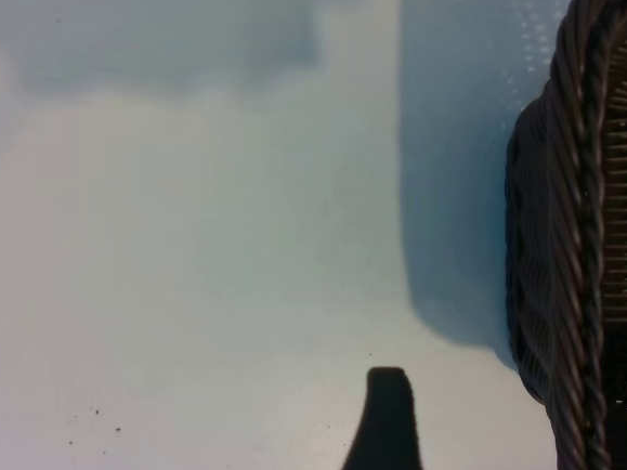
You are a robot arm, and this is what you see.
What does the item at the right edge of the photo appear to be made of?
It appears to be made of dark brown woven strands, resembling wicker.
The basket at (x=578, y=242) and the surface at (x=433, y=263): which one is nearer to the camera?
the basket at (x=578, y=242)
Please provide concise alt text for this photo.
Dark woven basket on a pale surface
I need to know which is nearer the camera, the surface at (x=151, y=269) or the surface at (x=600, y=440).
the surface at (x=600, y=440)
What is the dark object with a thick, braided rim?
It appears to be a woven basket, only partly in view.
